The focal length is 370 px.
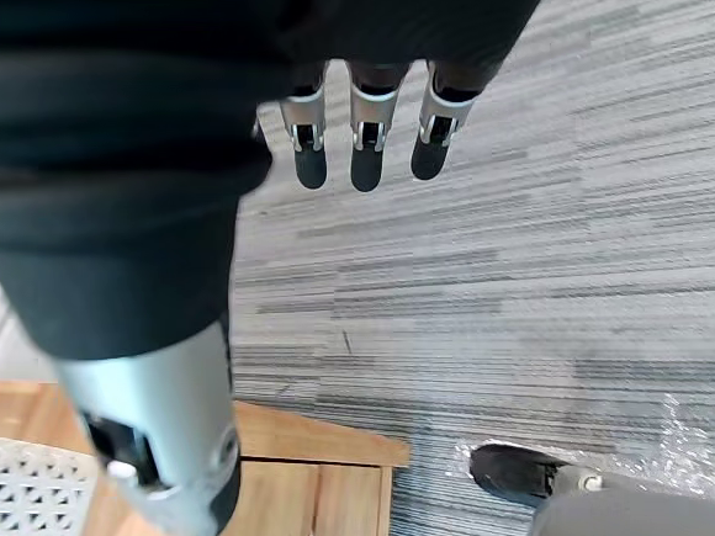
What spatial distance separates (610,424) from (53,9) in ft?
2.213

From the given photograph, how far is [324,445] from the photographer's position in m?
0.435

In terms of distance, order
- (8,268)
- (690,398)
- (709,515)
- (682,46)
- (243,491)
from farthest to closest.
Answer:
(682,46)
(690,398)
(243,491)
(709,515)
(8,268)

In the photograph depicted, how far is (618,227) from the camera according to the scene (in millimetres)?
616

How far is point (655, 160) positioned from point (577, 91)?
20.1 centimetres

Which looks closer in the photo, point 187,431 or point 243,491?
point 187,431

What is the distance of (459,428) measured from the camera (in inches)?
23.75

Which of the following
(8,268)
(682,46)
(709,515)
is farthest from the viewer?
(682,46)

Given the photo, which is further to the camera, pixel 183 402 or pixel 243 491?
pixel 243 491

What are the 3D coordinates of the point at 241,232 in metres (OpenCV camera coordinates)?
(-0.309, -0.095, 0.975)

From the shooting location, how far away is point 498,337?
628mm

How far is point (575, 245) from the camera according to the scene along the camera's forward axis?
2.076 feet

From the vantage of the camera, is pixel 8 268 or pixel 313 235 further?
pixel 313 235

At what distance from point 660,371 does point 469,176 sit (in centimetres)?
44.7

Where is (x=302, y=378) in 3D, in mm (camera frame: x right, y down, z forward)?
(-112, 226, 750)

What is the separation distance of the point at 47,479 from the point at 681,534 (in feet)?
1.306

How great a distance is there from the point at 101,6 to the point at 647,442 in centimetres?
68.2

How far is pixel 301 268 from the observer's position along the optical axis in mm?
851

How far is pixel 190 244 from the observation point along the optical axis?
0.060m

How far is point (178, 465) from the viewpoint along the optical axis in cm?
7.2

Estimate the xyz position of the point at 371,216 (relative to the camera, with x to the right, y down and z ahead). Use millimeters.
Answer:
(31, -114, 823)

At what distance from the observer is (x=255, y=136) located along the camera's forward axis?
0.212ft

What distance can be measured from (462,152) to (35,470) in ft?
2.613
